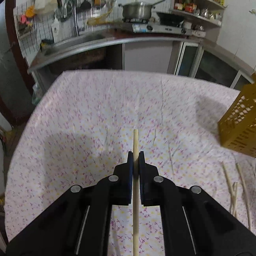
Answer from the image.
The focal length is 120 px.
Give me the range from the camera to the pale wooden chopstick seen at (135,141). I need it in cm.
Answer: Roughly 13.9 centimetres.
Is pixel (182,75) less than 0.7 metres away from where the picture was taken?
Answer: no
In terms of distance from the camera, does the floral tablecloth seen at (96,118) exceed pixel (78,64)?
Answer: no
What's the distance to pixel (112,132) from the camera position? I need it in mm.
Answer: Close to 229 millimetres.
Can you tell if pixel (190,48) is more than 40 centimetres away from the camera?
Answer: yes
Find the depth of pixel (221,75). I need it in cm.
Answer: Around 91.5 centimetres.
